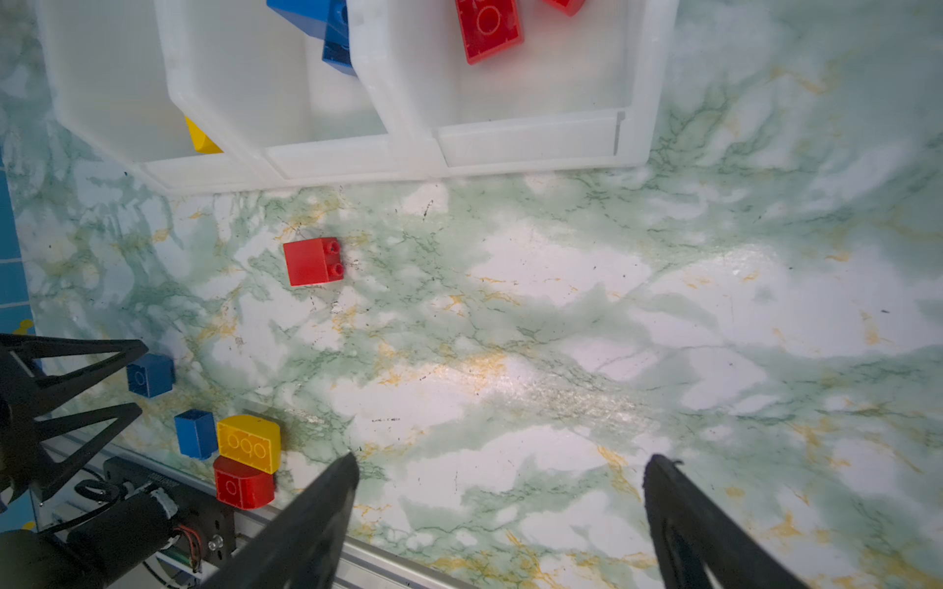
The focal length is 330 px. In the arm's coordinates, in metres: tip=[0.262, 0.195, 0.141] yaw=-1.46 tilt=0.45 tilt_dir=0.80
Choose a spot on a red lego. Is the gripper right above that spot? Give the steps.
Red lego: at (312, 256)
Spot straight below the gripper: (549, 343)
Gap right in the image ≈ -0.177 m
Gap up in the image ≈ 0.054 m
Image right, in the arm's axes = (cos(yaw), sin(yaw)) = (cos(-1.46), sin(-1.46)) = (0.111, -0.994)
Image up, in the arm's axes = (-sin(yaw), cos(yaw)) = (0.994, 0.111)
Move = gap right * image right + gap up * image up = -0.177 * (0.111, -0.994) + 0.054 * (0.994, 0.111) = (0.034, 0.182) m
Goal = tip + move = (0.262, 0.195) + (0.034, 0.182) = (0.296, 0.377) m
Distance to move = sqrt(0.034^2 + 0.182^2) = 0.185 m
Lined up (within 0.02 m)? 0.185 >= 0.02, so no
